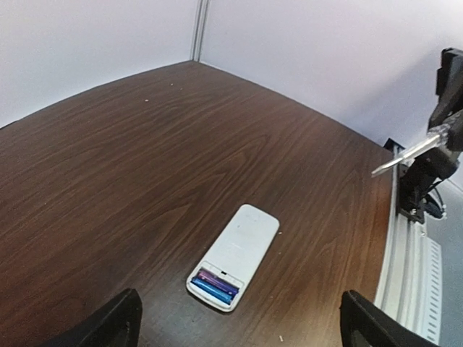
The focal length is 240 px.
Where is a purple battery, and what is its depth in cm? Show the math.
Location: (205, 275)
Endpoints: (198, 271), (237, 293)
Apparent size = sqrt((237 - 198)^2 + (293 - 271)^2) = 45 px
True size: about 4.4 cm
Distance from the camera = focal length * true size / apparent size = 240 * 4.4 / 45 = 23.5 cm
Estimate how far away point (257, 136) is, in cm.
46.8
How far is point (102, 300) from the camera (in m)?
0.196
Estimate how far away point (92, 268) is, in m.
0.217
